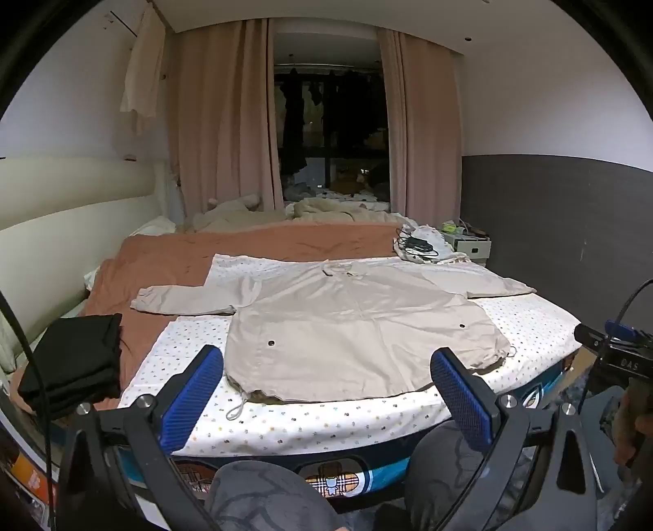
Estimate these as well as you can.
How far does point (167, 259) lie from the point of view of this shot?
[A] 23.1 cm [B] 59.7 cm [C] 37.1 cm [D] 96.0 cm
D
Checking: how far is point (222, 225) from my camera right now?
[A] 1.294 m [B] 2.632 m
A
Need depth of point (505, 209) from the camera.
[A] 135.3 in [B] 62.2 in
B
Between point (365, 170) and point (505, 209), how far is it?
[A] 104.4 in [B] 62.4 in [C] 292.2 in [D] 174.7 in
B
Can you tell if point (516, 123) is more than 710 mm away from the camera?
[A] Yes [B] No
A
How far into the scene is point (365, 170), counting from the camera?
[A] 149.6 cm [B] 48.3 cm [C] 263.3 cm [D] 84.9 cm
C
